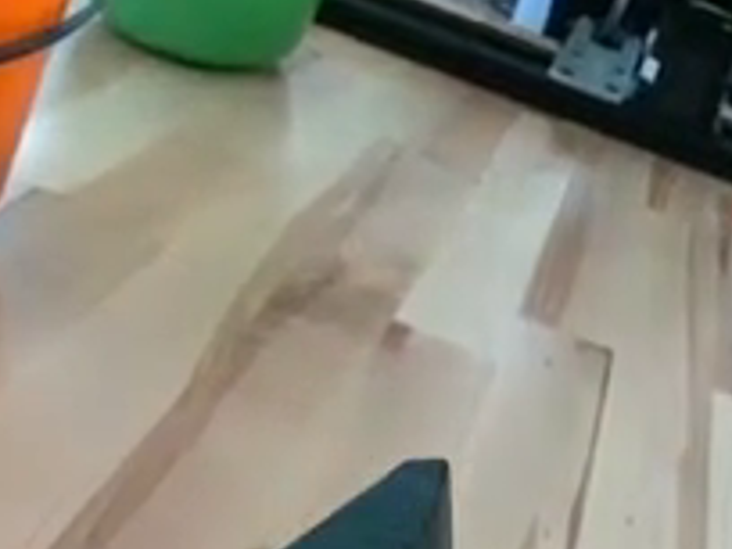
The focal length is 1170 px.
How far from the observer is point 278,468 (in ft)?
1.16

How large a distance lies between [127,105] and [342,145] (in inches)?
4.01

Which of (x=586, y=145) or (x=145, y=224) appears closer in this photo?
(x=145, y=224)

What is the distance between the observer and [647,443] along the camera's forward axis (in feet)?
1.36

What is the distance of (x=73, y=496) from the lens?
32.2 centimetres

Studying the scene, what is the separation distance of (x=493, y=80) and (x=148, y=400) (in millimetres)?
427

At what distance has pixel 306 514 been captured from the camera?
336 millimetres

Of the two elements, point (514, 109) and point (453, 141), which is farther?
point (514, 109)

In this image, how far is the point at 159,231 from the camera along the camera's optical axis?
458mm

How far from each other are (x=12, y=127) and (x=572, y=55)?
1.547 ft

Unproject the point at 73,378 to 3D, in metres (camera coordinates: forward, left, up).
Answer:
(0.366, 0.086, -0.032)

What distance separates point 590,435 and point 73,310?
0.590 ft

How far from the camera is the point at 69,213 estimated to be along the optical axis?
0.45m

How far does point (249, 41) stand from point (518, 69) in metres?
0.19

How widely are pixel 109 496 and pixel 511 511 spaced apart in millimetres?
119

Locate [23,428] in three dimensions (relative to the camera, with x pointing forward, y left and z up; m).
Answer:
(0.341, 0.094, -0.043)

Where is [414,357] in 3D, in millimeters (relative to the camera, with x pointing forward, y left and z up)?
(425, -19, -30)

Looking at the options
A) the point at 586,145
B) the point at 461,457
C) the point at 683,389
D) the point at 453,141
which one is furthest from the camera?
the point at 586,145

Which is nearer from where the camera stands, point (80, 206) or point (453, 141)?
point (80, 206)

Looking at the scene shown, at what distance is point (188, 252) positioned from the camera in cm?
45.0

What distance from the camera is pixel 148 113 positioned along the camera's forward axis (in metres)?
0.55

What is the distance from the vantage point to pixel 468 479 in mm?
369

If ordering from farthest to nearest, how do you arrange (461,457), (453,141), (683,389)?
(453,141)
(683,389)
(461,457)
